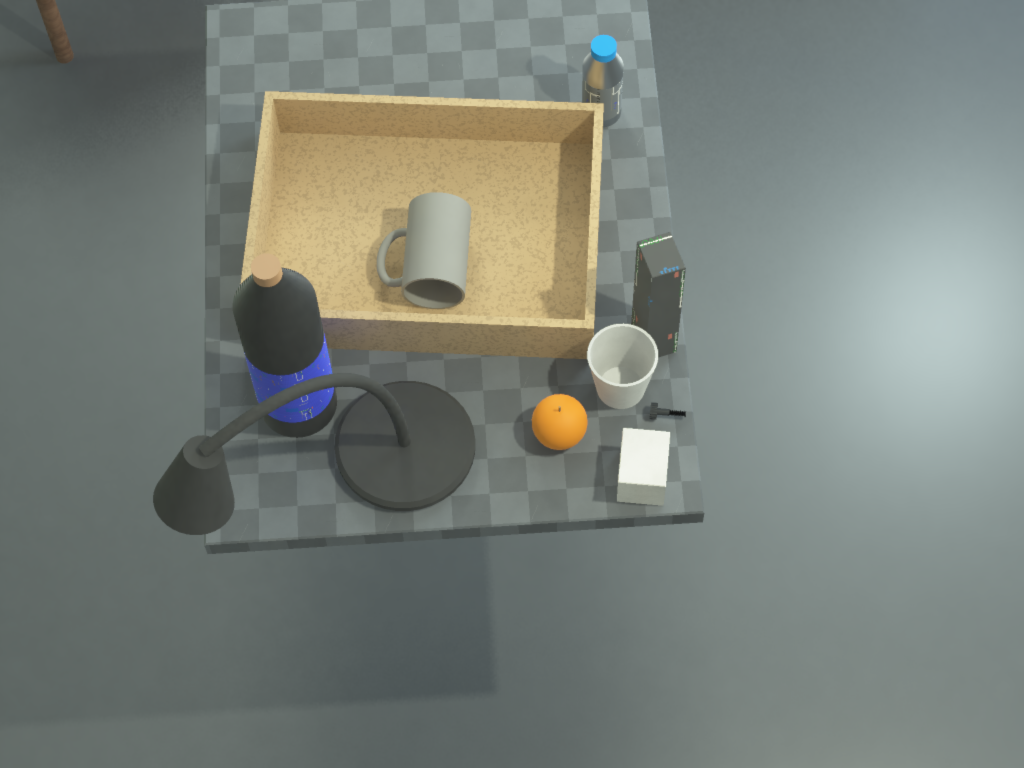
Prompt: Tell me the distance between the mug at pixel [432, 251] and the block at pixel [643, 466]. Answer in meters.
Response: 0.35

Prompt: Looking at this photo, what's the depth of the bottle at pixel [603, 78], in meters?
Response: 2.50

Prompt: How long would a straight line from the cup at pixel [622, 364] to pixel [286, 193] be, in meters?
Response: 0.46

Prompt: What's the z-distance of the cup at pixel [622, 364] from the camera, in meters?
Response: 2.44

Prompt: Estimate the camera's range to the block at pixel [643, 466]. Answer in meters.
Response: 2.33

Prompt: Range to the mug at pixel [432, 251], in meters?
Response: 2.43

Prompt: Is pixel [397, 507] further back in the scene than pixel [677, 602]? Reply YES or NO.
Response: NO

